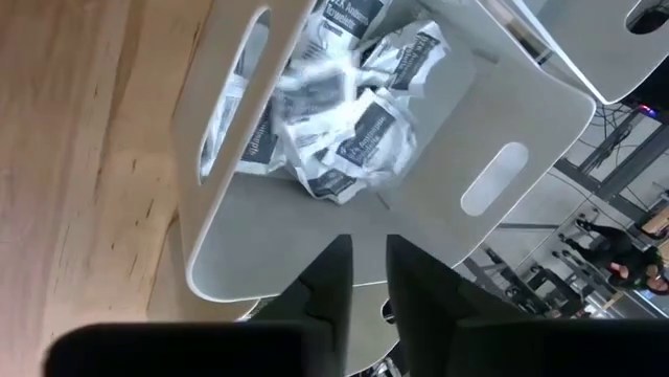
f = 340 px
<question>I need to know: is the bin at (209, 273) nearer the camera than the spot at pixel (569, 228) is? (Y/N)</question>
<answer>Y</answer>
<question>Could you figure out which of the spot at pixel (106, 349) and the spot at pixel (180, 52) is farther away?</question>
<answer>the spot at pixel (180, 52)</answer>
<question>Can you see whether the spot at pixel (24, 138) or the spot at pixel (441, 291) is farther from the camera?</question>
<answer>the spot at pixel (24, 138)</answer>
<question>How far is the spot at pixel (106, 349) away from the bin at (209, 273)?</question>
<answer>10.0 centimetres</answer>
